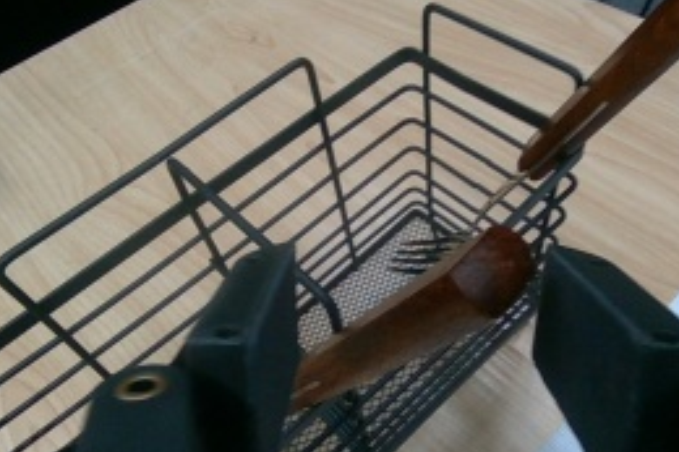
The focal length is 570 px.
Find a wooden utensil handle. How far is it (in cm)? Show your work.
Location: (596, 108)
Endpoints: (633, 34), (664, 68)
Size in pixels = √((664 - 633)² + (68 - 34)²) = 46 px
True size ≈ 1.2 cm
Depth = focal length · true size / size in pixels = 570 · 1.2 / 46 = 14.9 cm
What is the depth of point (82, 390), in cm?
29.2
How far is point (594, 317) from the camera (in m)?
0.081
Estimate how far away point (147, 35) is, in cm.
48.0
